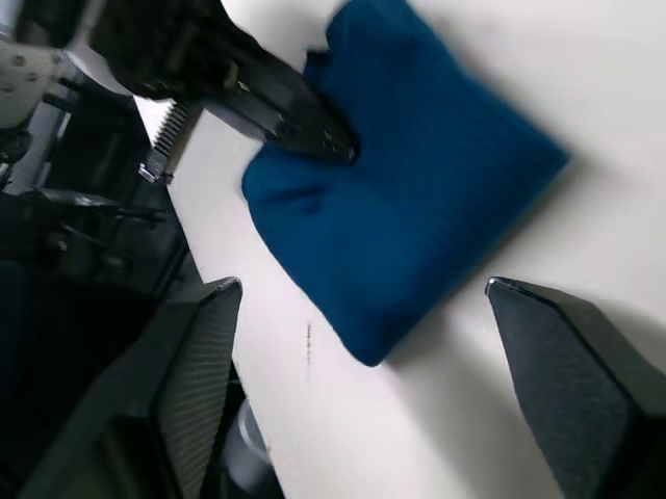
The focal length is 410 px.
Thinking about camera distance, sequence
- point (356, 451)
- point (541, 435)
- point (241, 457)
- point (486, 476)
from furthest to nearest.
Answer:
point (241, 457)
point (356, 451)
point (486, 476)
point (541, 435)

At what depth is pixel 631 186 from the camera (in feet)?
0.315

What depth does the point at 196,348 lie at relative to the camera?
7.2cm

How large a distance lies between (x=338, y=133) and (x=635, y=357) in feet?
0.357

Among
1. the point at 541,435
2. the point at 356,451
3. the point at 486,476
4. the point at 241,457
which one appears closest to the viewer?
the point at 541,435

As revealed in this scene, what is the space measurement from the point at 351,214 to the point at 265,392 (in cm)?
8.6

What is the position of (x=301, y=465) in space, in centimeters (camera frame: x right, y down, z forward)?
(-1.2, 8.1, 15.0)

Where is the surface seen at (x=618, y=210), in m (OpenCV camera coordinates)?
(0.069, -0.009, 0.096)

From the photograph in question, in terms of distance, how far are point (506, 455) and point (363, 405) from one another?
0.048m

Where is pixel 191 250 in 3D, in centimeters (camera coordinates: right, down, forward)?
(-8.6, 0.1, 24.7)

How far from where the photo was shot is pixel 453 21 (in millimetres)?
142

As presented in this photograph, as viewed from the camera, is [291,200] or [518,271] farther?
[291,200]

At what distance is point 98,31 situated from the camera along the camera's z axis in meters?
0.138

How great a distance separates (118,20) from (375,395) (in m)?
0.154

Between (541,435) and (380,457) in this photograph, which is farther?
(380,457)

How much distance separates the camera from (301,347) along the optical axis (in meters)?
0.162

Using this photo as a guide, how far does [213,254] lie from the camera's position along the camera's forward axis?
22.8 cm

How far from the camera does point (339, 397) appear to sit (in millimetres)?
144

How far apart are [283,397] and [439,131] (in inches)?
4.60

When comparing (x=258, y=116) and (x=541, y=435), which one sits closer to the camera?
(x=541, y=435)

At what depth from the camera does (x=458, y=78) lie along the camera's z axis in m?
0.118

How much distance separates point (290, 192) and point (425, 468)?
107 millimetres

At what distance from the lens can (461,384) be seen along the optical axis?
114mm
